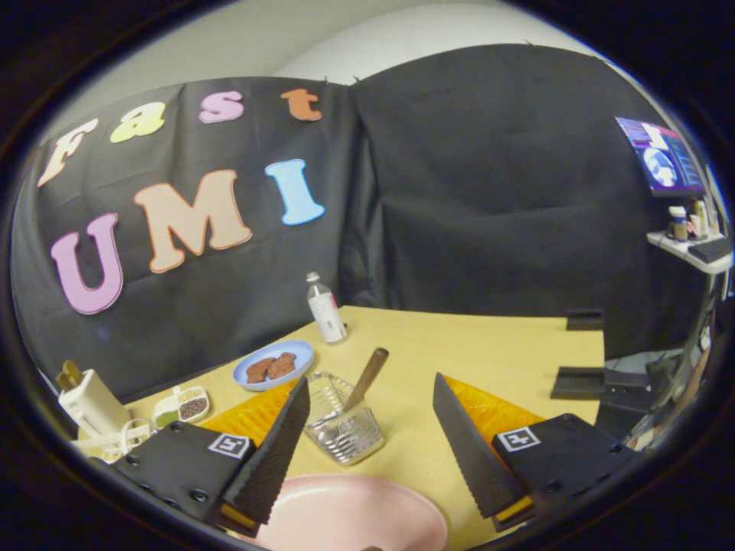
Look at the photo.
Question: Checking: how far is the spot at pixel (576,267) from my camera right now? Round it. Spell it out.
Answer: Sixty-two centimetres.

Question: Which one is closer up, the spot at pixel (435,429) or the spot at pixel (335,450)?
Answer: The spot at pixel (335,450).

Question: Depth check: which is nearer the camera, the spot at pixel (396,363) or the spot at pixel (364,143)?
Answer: The spot at pixel (396,363).

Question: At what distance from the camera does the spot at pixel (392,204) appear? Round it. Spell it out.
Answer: One hundred ten centimetres.

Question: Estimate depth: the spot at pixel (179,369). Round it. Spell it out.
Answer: Sixty centimetres.

